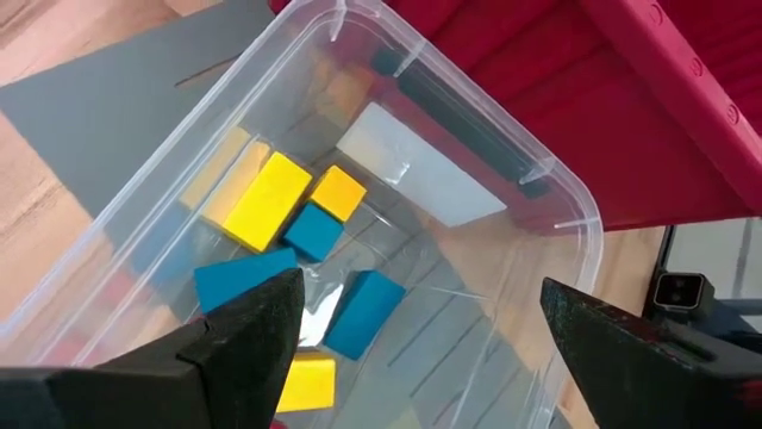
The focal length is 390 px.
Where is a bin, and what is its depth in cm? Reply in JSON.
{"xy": [474, 221], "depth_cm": 28.5}
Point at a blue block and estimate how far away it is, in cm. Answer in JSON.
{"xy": [374, 297], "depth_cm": 29.8}
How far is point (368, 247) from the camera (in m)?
0.318
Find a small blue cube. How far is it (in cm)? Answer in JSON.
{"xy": [316, 230], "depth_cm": 27.2}
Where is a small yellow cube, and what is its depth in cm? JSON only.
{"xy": [337, 196], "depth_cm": 28.4}
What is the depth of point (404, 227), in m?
0.333
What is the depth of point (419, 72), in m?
0.178
